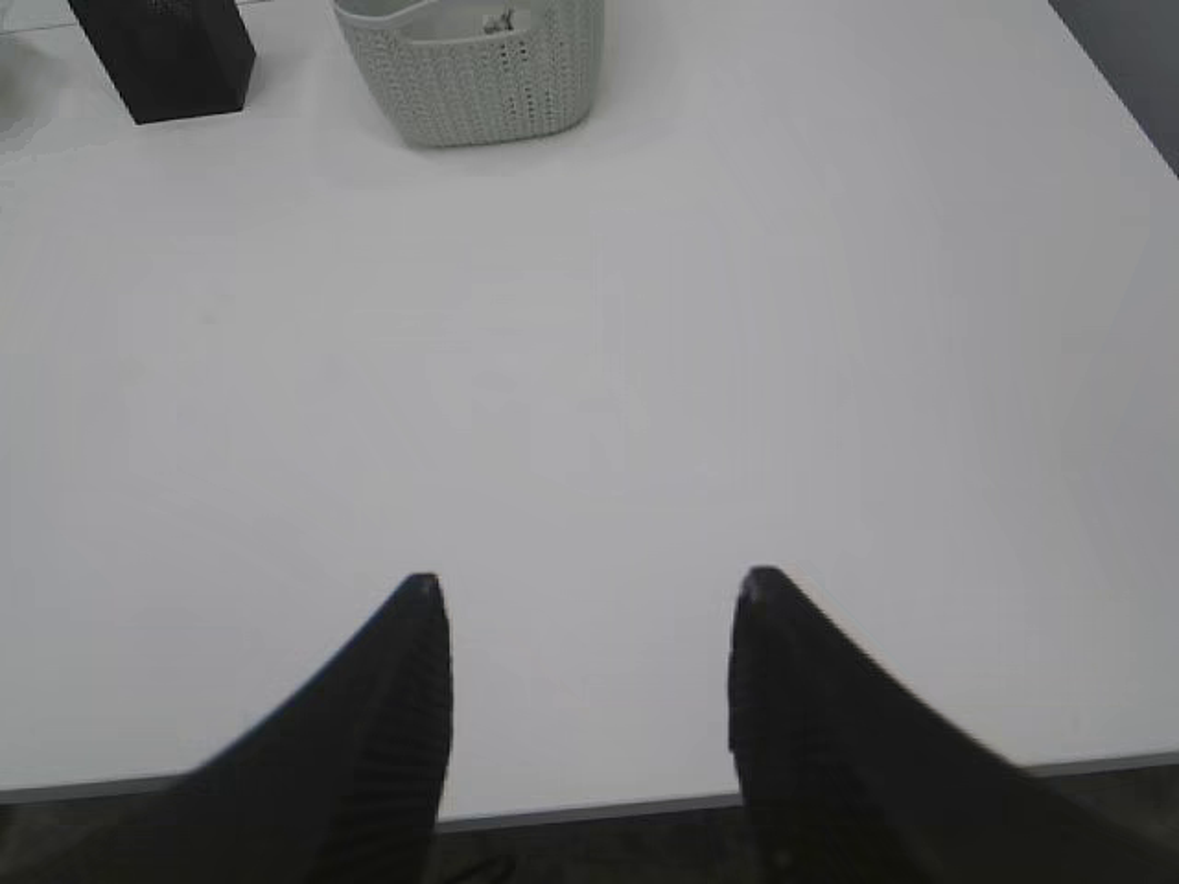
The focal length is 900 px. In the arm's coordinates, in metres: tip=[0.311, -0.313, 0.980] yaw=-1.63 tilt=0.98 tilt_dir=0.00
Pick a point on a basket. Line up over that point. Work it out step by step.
Basket: at (452, 83)
Spot straight below the gripper: (634, 823)
Error right in the picture ≈ -0.084 m
Error up in the picture ≈ 0.379 m
Picture right, in the arm's axes = (cos(yaw), sin(yaw)) = (cos(-1.63), sin(-1.63)) = (-0.059, -0.998)
Picture up, in the arm's axes = (-sin(yaw), cos(yaw)) = (0.998, -0.059)
Move = error right × picture right + error up × picture up = -0.084 × (-0.059, -0.998) + 0.379 × (0.998, -0.059) = (0.383, 0.061) m
New position = tip + move = (0.311, -0.313) + (0.383, 0.061) = (0.694, -0.252) m
Distance to move = √(0.383² + 0.061²) = 0.388 m
Lined up before the move (within 0.02 m)? 0.388 ≥ 0.02, so no
